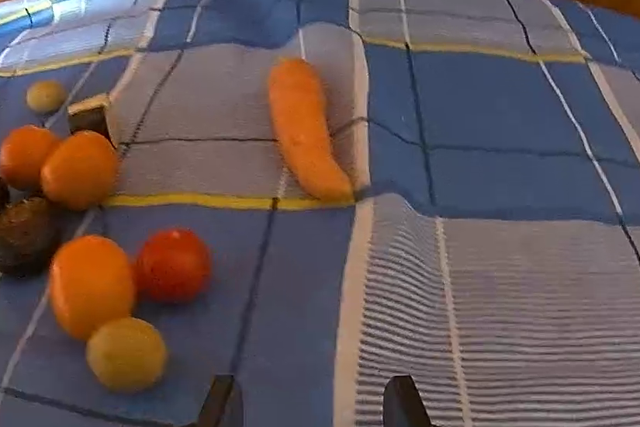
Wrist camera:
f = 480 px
Prompt: Relative to the carrot, does the small yellow-green fruit located at [127, 352] belong to the background or the foreground of the shot? Answer in JSON.
Response: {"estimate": "the foreground"}

Prompt: Discarding the one that sits lower in the picture, which of the carrot or the small yellow-green fruit located at [127, 352] is kept? Answer in JSON.
Response: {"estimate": "the carrot"}

Prompt: Looking at this photo's reflection in a mirror, which side of the picture is the red tomato located at [172, 265] on, left or right? Answer in JSON.
Response: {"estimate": "right"}

Prompt: Suppose I mirror this picture across its vertical axis. Would the small yellow-green fruit located at [127, 352] then appear on the right or left? Answer in JSON.
Response: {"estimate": "right"}

Prompt: If the small yellow-green fruit located at [127, 352] and the carrot swapped places, would the small yellow-green fruit located at [127, 352] look smaller to the camera afterward? Answer in JSON.
Response: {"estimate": "yes"}

Prompt: If a tool sweeps the small yellow-green fruit located at [127, 352] leftward in the camera image, does the small yellow-green fruit located at [127, 352] get closer to the carrot? Answer in JSON.
Response: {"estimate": "no"}

